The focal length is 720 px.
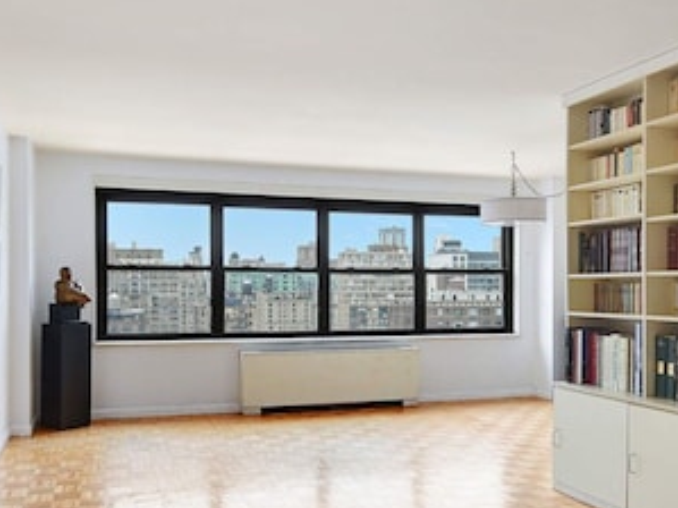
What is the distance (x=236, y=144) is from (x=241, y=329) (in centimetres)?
221

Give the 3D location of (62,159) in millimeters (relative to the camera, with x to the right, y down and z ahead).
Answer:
(-2776, -935, 7177)

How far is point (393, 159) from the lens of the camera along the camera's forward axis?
294 inches

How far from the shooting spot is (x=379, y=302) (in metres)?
8.46

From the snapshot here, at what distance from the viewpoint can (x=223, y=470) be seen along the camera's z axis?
5103mm

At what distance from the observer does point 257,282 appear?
789 cm

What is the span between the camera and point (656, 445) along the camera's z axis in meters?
3.81

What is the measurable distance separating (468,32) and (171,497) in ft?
10.5

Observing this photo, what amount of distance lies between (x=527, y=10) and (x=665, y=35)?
867mm

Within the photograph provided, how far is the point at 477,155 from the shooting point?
7.20 m

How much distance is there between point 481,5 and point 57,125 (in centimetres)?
390

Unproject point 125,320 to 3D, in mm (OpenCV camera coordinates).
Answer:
(-2210, 698, 7365)

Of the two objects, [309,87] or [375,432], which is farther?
[375,432]

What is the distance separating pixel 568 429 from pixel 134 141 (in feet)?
14.4

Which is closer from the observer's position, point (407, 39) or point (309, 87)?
point (407, 39)

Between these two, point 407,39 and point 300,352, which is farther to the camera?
point 300,352

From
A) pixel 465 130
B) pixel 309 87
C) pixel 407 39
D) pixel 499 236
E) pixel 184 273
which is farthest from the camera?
pixel 499 236

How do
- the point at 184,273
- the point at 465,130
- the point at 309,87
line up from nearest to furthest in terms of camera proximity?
the point at 309,87 → the point at 465,130 → the point at 184,273

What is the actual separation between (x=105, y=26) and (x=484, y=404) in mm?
6142

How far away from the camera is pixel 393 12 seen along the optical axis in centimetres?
346

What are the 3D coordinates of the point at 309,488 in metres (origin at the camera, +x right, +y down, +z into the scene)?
(-0.20, 1.54, 4.65)

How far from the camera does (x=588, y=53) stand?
4.06m

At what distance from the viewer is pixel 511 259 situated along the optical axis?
9059mm
